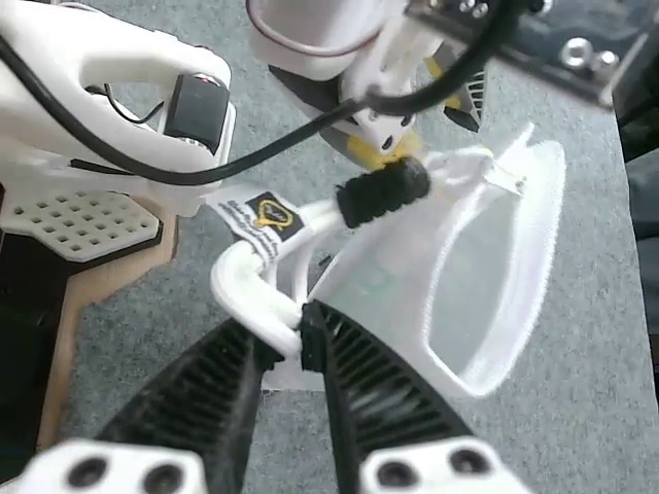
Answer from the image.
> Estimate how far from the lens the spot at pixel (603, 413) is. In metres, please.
0.471 m
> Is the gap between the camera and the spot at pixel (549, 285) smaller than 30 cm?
no
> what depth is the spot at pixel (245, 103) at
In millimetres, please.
369 mm
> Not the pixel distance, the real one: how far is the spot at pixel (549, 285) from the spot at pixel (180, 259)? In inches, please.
14.4 in
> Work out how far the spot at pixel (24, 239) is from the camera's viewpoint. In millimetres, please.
273 mm
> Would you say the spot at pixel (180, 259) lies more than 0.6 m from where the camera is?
no
